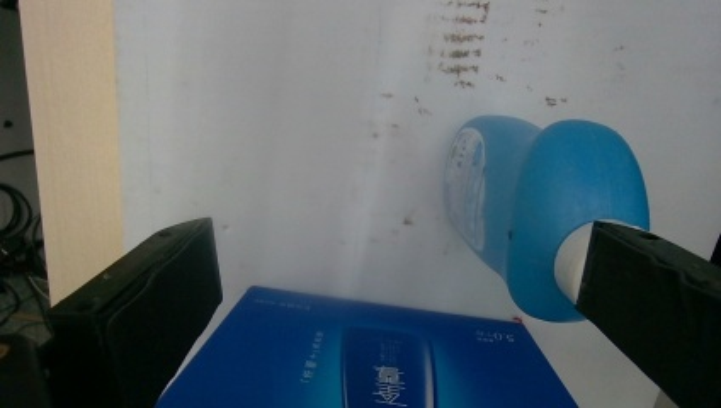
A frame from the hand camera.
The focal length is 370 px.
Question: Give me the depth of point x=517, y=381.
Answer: 24.8 centimetres

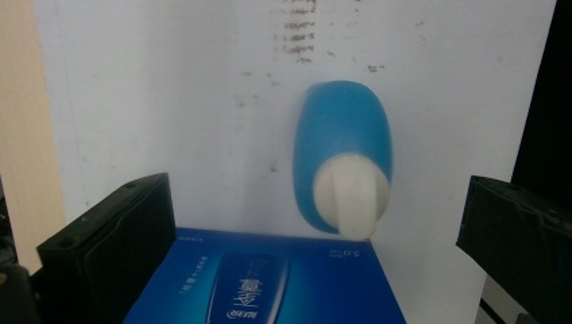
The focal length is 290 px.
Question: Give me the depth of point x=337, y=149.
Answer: 13.8 centimetres

